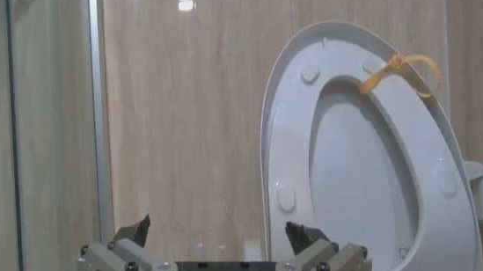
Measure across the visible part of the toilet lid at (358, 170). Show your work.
Real size: about 37.0 cm
Edges: (262, 174), (462, 166)
Apparent size = sqrt((462 - 262)^2 + (174 - 166)^2) = 200 px
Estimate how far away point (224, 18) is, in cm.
88.0
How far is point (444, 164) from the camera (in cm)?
53.1
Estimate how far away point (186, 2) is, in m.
0.89
